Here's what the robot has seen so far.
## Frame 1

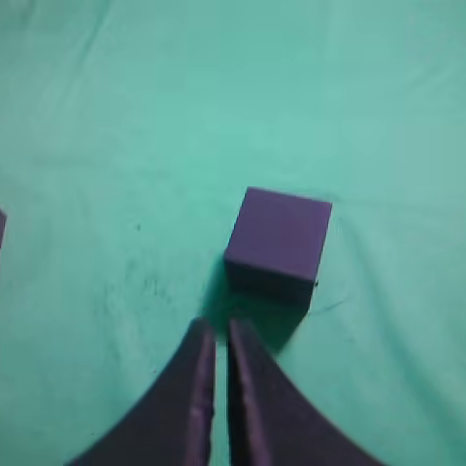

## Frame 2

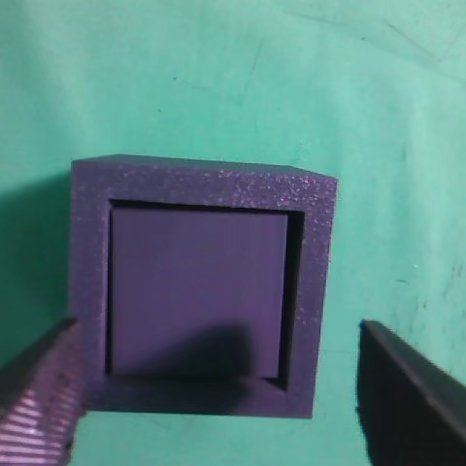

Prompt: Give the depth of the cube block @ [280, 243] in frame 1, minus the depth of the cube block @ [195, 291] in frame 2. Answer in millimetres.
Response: 128 mm.

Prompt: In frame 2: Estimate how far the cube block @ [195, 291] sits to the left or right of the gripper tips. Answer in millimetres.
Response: Left by 6 mm.

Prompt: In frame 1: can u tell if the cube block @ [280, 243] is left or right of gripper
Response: Right.

